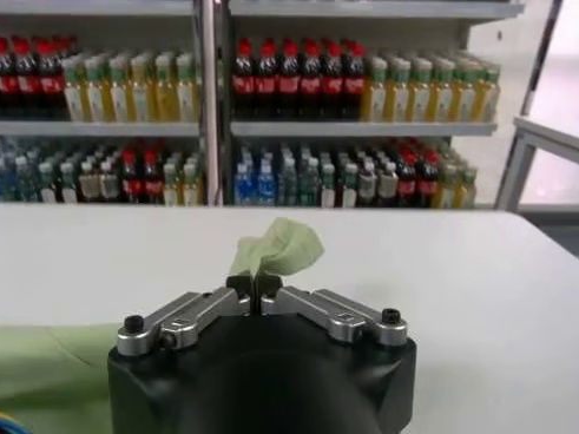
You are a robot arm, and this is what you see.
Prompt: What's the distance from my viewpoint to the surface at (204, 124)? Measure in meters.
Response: About 1.164 meters.

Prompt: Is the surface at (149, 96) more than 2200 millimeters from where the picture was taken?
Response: No.

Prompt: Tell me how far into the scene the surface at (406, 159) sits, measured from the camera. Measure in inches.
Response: I'd say 54.7 inches.

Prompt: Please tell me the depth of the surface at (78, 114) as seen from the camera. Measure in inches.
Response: 48.8 inches from the camera.

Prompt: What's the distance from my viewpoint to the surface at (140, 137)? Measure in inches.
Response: It's roughly 57.8 inches from the lens.

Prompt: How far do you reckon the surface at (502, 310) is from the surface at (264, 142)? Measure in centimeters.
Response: Somewhere around 126.8 centimeters.

